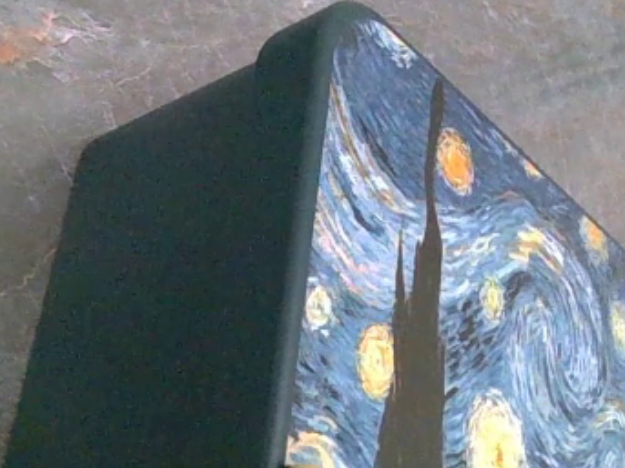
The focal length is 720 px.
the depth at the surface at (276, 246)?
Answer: Around 4.0 in
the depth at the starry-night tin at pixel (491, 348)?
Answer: Around 5.4 in
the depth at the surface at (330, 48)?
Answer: Around 4.4 in
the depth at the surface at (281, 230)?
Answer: Around 4.0 in
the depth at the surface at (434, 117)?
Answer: Around 5.2 in
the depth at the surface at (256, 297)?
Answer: Around 3.9 in
